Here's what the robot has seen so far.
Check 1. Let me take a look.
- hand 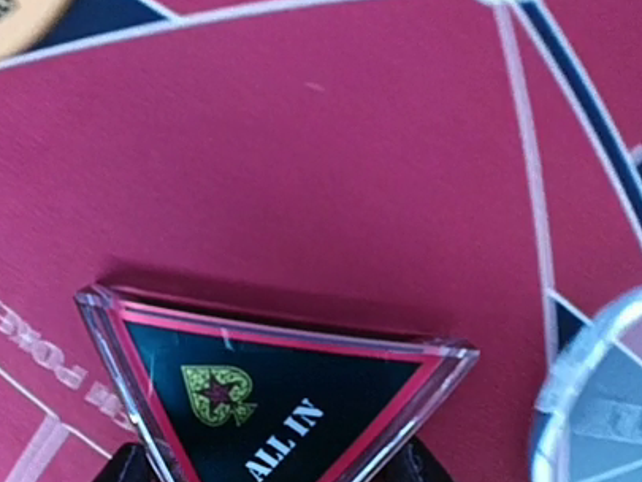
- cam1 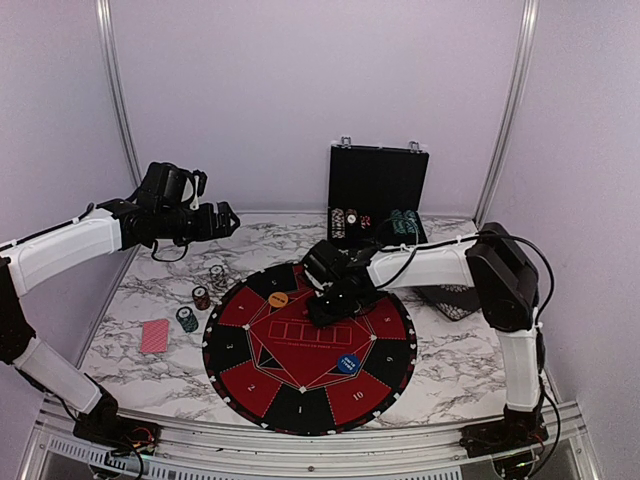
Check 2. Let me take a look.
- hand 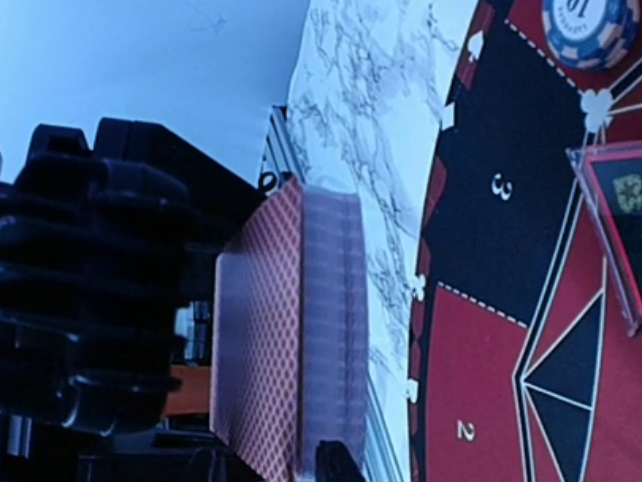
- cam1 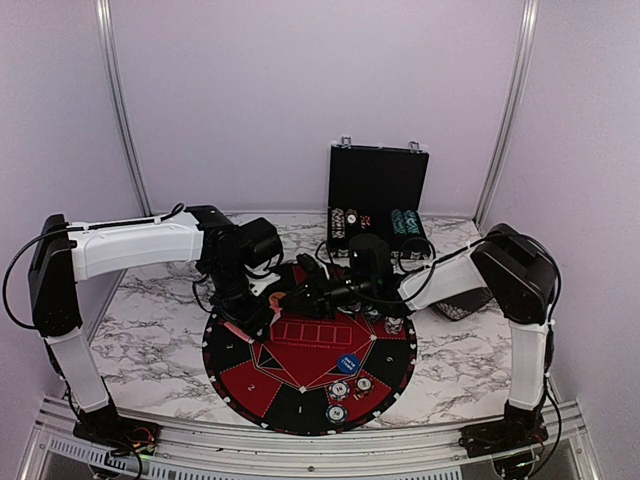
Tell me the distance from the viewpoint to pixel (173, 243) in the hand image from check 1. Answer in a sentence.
Judging by eye, pixel (173, 243) in the hand image from check 1 is 9.5 cm from the camera.
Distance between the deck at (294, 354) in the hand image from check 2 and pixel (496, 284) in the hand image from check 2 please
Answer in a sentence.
Taking depth into account, the deck at (294, 354) in the hand image from check 2 and pixel (496, 284) in the hand image from check 2 are 15.2 cm apart.
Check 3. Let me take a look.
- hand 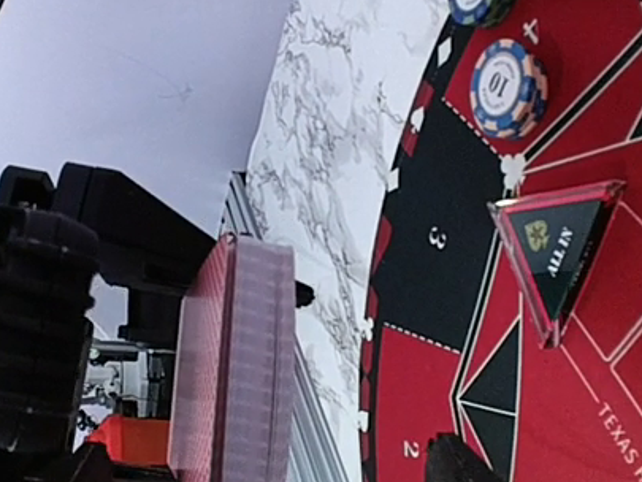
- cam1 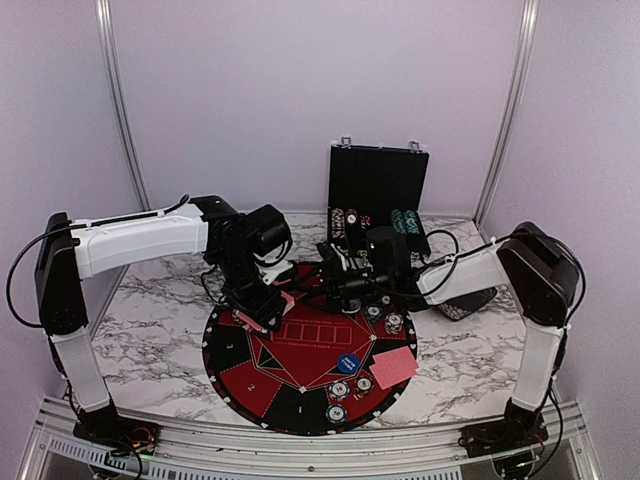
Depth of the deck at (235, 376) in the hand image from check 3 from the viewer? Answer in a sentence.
The scene depth at the deck at (235, 376) in the hand image from check 3 is 11.3 cm.
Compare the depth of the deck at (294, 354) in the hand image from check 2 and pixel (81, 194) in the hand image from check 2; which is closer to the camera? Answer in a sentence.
Between the deck at (294, 354) in the hand image from check 2 and pixel (81, 194) in the hand image from check 2, the one more in the foreground is pixel (81, 194) in the hand image from check 2.
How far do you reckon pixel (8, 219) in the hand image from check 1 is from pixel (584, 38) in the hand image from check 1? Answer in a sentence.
From pixel (8, 219) in the hand image from check 1 to pixel (584, 38) in the hand image from check 1 it is 11.8 cm.
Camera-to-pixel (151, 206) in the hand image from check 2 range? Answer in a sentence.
Pixel (151, 206) in the hand image from check 2 appears at a camera distance of 6.0 cm.
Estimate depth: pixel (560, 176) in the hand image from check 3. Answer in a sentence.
Looking through the camera, pixel (560, 176) in the hand image from check 3 is about 20.5 cm away.
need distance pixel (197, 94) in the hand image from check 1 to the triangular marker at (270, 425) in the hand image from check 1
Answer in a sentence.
A straight line from pixel (197, 94) in the hand image from check 1 to the triangular marker at (270, 425) in the hand image from check 1 would be 6.0 cm long.
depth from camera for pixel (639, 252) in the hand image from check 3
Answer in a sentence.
From the lens, pixel (639, 252) in the hand image from check 3 is about 16.8 cm away.
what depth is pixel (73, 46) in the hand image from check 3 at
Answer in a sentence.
From the lens, pixel (73, 46) in the hand image from check 3 is about 55.2 cm away.
